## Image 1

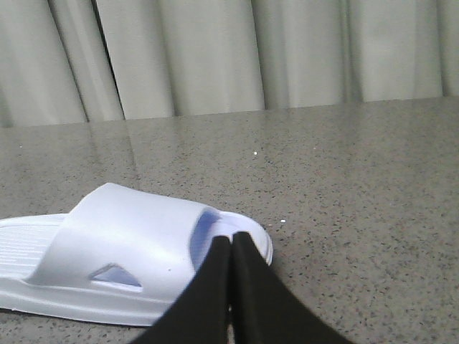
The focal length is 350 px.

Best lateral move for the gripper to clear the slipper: right.
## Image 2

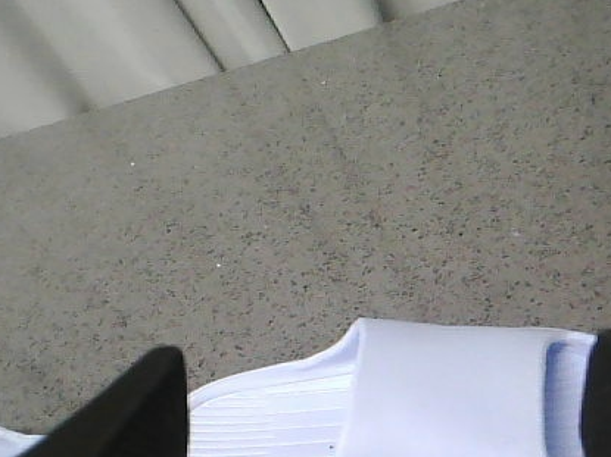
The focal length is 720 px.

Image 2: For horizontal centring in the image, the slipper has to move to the left.
